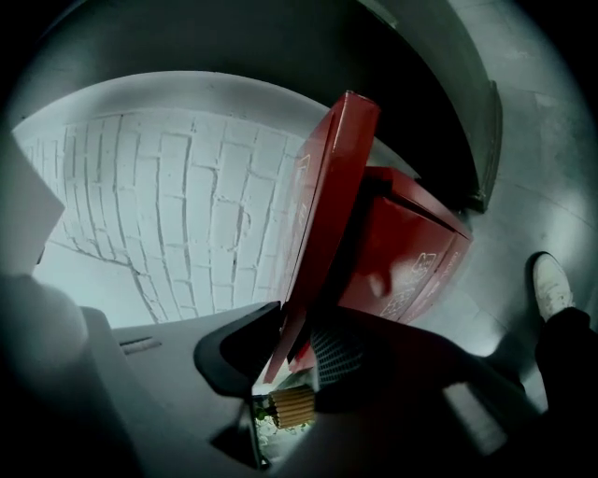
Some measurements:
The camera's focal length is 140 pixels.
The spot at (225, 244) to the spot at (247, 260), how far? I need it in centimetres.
7.8 centimetres
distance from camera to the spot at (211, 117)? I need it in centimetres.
19.4 centimetres
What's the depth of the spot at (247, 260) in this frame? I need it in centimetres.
38.1 centimetres
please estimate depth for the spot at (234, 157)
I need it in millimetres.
248 millimetres
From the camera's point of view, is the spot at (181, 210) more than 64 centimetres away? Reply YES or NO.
NO
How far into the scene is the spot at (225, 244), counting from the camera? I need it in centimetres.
33.8 centimetres
